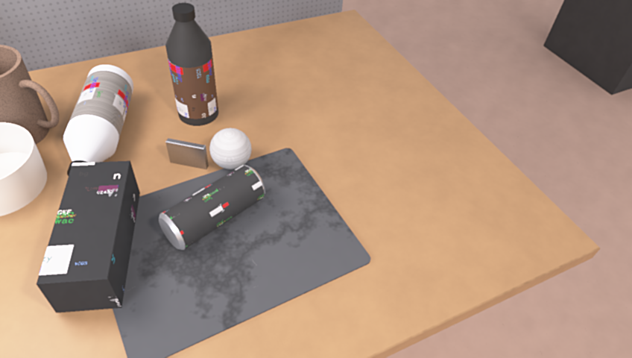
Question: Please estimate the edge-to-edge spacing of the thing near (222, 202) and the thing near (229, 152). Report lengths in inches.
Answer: 0.6

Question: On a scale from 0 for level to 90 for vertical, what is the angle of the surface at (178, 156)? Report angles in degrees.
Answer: 90

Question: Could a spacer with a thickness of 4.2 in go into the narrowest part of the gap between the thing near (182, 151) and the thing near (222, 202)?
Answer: no

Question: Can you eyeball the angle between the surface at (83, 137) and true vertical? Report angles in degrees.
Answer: 62

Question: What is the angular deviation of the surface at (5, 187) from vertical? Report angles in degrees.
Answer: 1

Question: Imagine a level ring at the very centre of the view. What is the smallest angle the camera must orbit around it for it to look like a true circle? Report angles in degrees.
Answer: 43

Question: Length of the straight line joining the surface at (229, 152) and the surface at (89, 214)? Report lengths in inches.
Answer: 7.7

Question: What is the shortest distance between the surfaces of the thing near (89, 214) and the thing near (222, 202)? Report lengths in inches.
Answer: 1.4

